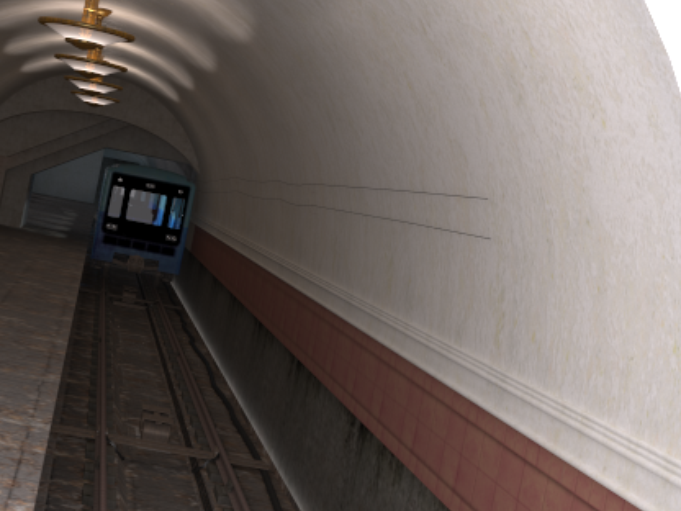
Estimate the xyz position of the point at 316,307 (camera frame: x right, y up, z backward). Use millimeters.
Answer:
(-250, -532, -15091)

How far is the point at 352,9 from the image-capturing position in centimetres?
997

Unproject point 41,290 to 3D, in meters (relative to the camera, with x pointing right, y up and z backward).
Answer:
(-4.28, -0.51, -20.62)

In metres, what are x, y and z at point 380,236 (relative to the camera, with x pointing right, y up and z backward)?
(0.33, 0.16, -12.10)

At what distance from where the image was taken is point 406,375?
10626mm

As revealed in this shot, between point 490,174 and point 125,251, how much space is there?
2667 centimetres

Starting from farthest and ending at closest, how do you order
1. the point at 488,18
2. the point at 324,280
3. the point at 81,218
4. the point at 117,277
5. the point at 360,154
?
the point at 81,218 > the point at 117,277 > the point at 324,280 > the point at 360,154 > the point at 488,18

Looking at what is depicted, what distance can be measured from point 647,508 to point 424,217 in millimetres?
4629

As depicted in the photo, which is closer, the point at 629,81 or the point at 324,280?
the point at 629,81

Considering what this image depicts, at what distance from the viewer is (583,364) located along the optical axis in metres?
7.03

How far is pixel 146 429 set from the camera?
16.6m

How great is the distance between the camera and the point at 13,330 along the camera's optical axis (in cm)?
1553

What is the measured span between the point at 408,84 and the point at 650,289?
384 centimetres

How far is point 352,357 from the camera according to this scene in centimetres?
1272

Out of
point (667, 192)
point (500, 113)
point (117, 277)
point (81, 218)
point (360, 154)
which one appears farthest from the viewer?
point (81, 218)

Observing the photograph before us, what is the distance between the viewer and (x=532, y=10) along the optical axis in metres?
6.67

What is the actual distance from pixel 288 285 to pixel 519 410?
9615mm

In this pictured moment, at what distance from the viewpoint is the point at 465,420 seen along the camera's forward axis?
8922 millimetres

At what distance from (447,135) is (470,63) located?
3.94 ft

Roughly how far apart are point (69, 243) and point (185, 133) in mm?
3747

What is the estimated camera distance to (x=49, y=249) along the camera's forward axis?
29895 mm

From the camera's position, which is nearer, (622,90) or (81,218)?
(622,90)

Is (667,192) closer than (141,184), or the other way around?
(667,192)
